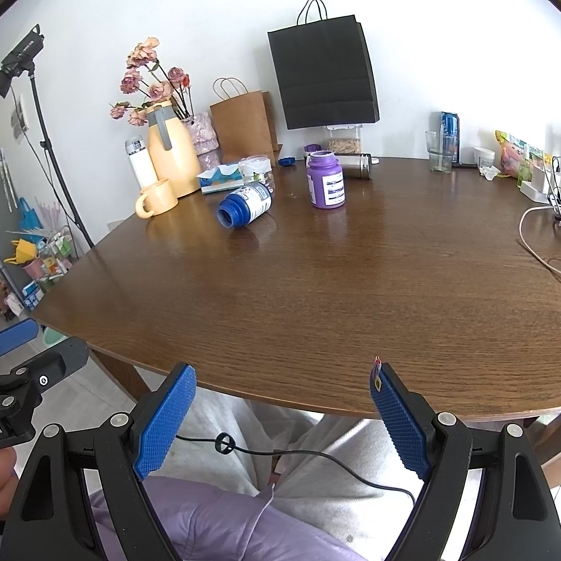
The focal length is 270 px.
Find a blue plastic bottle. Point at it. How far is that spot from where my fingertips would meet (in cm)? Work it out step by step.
Where the fingertips would meet: at (286, 365), depth ≈ 12.9 cm
Blue plastic bottle: at (252, 199), depth ≈ 43.2 cm
Forward = object depth - fingertip depth = 43.2 - 12.9 = 30.3 cm
Right of the fingertips ≈ -5.6 cm
Down from the fingertips ≈ -19.5 cm
Total distance = √(forward² + right² + down²) = √(30.3² + (-5.6)² + (-19.5)²) = 36.5 cm
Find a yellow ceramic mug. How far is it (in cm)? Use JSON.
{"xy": [158, 197], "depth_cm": 62.1}
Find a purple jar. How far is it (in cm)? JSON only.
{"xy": [324, 172], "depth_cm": 41.2}
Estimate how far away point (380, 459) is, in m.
0.259
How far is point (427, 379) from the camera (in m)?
0.188
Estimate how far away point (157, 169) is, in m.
0.661
